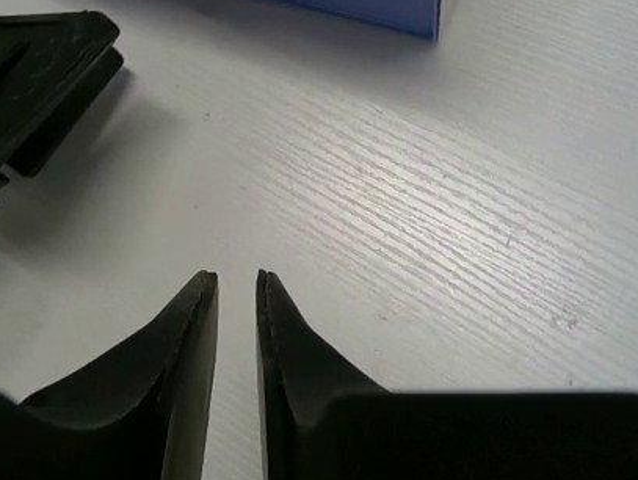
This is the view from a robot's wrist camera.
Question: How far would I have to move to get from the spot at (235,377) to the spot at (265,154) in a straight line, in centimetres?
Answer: 10.4 centimetres

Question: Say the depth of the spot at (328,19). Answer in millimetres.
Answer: 298 millimetres

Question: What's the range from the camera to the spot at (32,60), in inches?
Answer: 9.0 inches

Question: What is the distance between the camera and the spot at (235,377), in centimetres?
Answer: 27.6 centimetres

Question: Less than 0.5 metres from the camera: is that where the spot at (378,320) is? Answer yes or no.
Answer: yes

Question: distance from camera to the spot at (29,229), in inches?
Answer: 12.1 inches

